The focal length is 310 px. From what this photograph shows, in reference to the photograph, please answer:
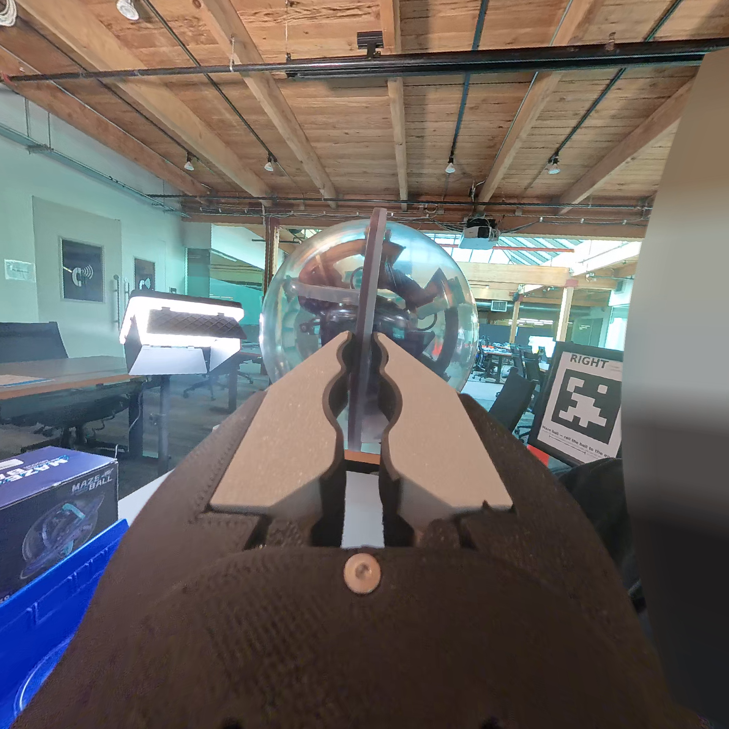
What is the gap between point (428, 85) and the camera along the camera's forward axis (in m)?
2.860

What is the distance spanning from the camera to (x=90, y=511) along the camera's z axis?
510 millimetres

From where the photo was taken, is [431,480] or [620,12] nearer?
[431,480]

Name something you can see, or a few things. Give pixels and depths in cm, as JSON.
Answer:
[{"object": "marker sign", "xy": [579, 402], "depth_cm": 78.8}, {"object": "blue bin", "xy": [43, 615], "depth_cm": 37.2}, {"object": "maze ball box", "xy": [51, 508], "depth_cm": 45.5}]

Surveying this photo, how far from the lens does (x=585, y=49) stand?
1.962 m

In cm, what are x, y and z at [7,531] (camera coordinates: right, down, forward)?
(-47.7, 22.3, 40.9)

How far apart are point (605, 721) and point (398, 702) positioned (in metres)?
0.025

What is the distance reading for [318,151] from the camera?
4145 millimetres

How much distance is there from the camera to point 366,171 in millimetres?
4561

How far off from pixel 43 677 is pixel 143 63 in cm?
448.1

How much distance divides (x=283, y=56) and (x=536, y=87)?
2.211m

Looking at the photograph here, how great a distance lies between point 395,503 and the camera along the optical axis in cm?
7.3

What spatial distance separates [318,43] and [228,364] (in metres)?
3.247

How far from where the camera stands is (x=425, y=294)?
0.162 meters

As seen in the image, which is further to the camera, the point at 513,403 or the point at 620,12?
the point at 620,12

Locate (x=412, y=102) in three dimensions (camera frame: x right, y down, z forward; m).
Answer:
(0.482, -2.650, 3.092)

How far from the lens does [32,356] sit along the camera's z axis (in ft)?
6.871

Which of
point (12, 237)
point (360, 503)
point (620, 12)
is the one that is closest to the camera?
point (360, 503)
